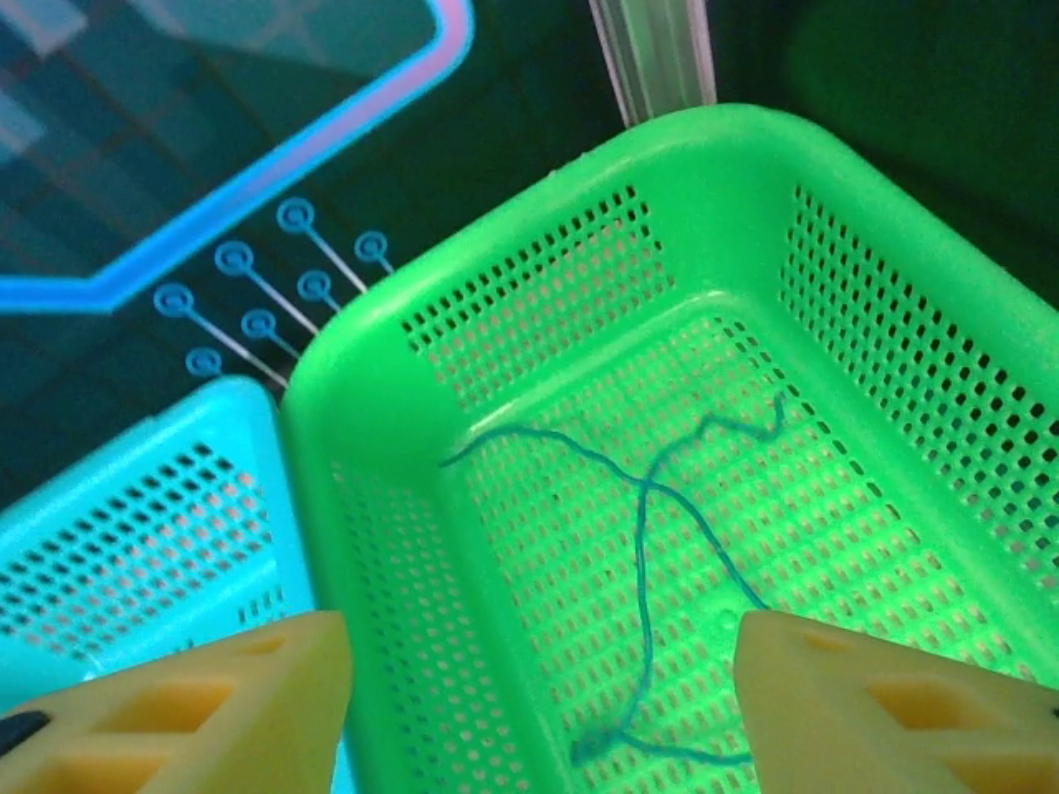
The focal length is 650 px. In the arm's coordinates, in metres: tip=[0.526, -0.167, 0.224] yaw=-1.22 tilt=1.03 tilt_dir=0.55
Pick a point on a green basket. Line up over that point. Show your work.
Green basket: pixel (497, 215)
Where the gripper would land: (706, 736)
Offset right in the image ≈ -0.053 m
Offset up in the image ≈ 0.209 m
Image right, in the arm's axes = (cos(yaw), sin(yaw)) = (cos(-1.22), sin(-1.22)) = (0.344, -0.939)
Image up, in the arm's axes = (-sin(yaw), cos(yaw)) = (0.939, 0.344)
Move = offset right × image right + offset up × image up = -0.053 × (0.344, -0.939) + 0.209 × (0.939, 0.344) = (0.178, 0.122) m
Goal = tip + move = (0.526, -0.167) + (0.178, 0.122) = (0.704, -0.045) m
Distance to move = √(0.178² + 0.122²) = 0.216 m
Lined up before the move (within 0.02 m)? 0.216 ≥ 0.02, so no
